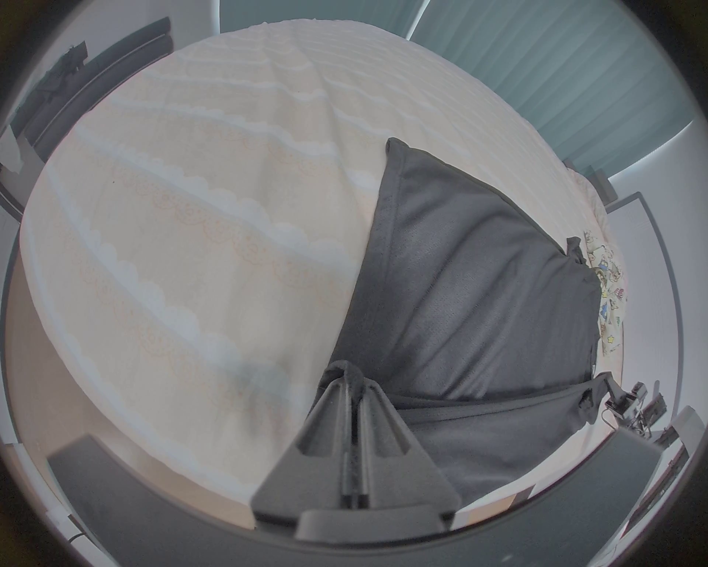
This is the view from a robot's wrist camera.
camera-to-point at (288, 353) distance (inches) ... 3.9
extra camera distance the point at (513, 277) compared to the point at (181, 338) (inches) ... 2.8
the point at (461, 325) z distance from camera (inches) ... 4.9
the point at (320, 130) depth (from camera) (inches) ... 5.5
